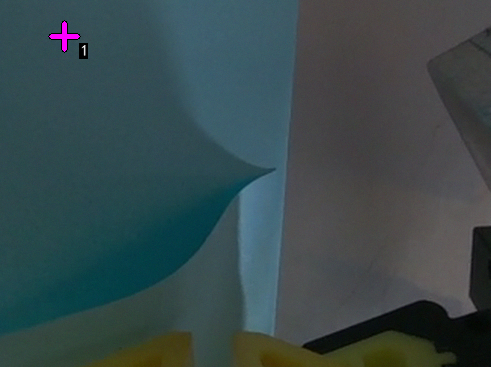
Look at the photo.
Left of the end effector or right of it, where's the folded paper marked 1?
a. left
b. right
a
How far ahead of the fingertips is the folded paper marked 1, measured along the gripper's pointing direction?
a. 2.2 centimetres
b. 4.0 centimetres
a
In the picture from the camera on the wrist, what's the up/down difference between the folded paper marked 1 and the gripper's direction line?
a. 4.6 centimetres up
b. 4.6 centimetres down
a
